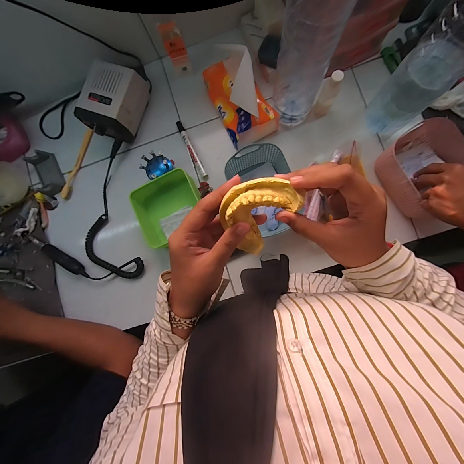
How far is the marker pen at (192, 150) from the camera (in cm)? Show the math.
Opposite edges: (176, 121), (206, 180)
True size across the view ≈ 14.9 cm
Size in pixels = √((206 - 176)² + (180 - 121)²) = 66 px
Focal length ≈ 220 px
Depth = focal length × true size / size in pixels = 220 × 14.9 / 66 = 49.7 cm
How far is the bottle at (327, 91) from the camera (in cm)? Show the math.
Opposite edges: (341, 70), (315, 117)
True size across the view ≈ 10.7 cm
Size in pixels = √((341 - 315)² + (117 - 70)²) = 54 px
Depth = focal length × true size / size in pixels = 220 × 10.7 / 54 = 43.6 cm
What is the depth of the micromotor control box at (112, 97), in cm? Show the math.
Opposite edges: (124, 66), (100, 135)
True size across the view ≈ 16.2 cm
Size in pixels = √((124 - 100)² + (135 - 66)²) = 73 px
Depth = focal length × true size / size in pixels = 220 × 16.2 / 73 = 48.8 cm
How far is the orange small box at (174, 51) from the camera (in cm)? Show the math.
Opposite edges: (165, 22), (185, 73)
True size across the view ≈ 11.7 cm
Size in pixels = √((185 - 165)² + (73 - 22)²) = 55 px
Depth = focal length × true size / size in pixels = 220 × 11.7 / 55 = 46.8 cm
